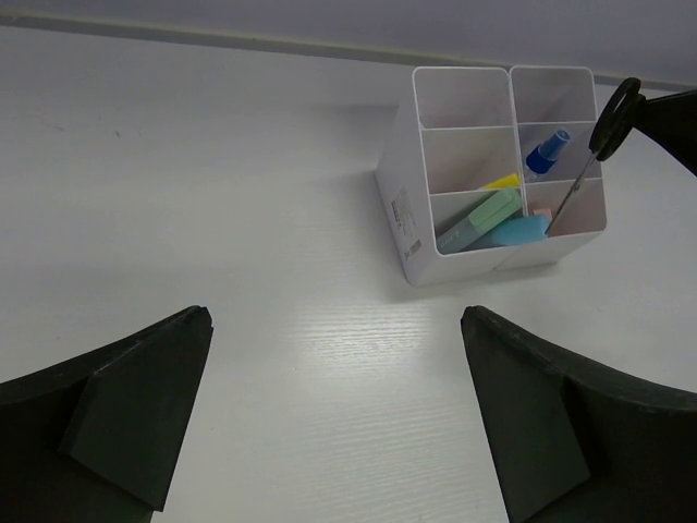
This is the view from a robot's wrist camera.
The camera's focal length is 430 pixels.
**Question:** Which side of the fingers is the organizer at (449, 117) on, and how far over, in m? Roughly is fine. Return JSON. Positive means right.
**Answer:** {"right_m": 0.10}

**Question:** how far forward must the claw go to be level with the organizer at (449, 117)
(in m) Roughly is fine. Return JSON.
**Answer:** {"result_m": 0.29}

